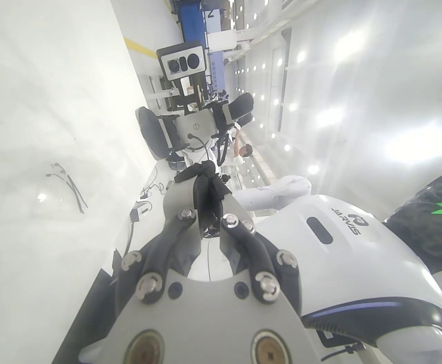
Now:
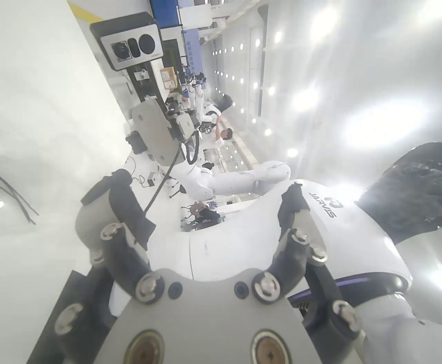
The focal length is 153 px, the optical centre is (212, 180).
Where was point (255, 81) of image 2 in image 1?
[276, 98]
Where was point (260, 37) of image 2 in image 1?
[283, 57]
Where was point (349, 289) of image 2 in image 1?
[376, 313]
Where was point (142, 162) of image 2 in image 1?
[163, 170]
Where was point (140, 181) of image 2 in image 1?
[160, 188]
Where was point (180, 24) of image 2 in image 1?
[207, 47]
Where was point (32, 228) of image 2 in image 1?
[82, 218]
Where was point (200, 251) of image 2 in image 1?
[218, 256]
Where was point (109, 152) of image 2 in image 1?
[142, 159]
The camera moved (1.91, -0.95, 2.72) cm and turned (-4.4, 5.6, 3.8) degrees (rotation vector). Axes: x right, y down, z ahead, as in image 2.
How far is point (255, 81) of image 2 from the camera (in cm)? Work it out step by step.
Match in image 1: (276, 98)
Lens distortion: small
Corrected for the turn = (276, 98) rotated by (4.4, -5.6, -3.8) degrees = (256, 82)
Disparity in x = 256 - 255 = 1 px, too small to triangulate
Depth: about 547.7 cm
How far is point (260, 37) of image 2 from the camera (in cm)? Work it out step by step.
Match in image 1: (283, 57)
Lens distortion: small
Corrected for the turn = (283, 57) rotated by (4.4, -5.6, -3.8) degrees = (261, 37)
Disparity in x = 261 - 260 = 1 px, too small to triangulate
Depth: about 474.3 cm
